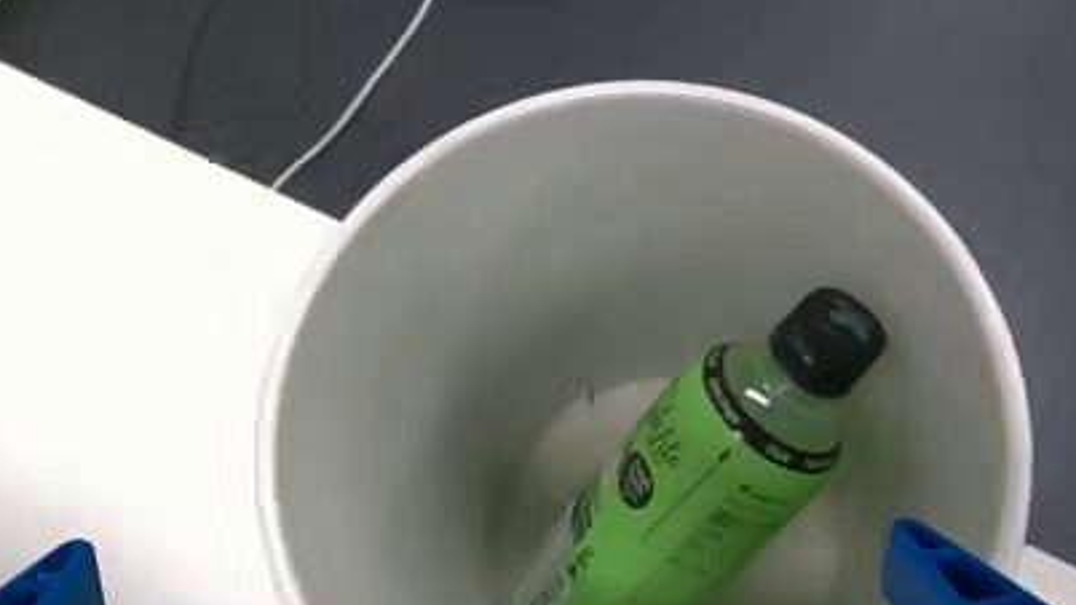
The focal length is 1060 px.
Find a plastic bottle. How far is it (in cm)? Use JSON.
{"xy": [683, 501], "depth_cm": 36.2}
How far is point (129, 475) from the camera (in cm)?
55.7
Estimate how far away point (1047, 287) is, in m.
1.197
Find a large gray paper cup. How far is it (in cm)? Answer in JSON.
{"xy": [376, 303], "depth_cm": 34.8}
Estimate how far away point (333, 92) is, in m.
1.524
